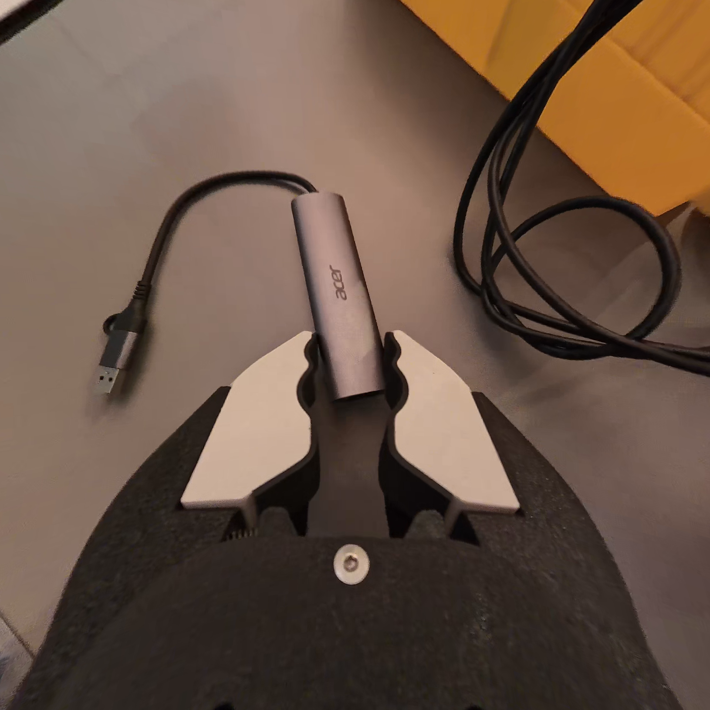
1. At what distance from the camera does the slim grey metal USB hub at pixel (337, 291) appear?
0.145 m
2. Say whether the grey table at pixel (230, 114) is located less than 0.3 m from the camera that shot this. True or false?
true
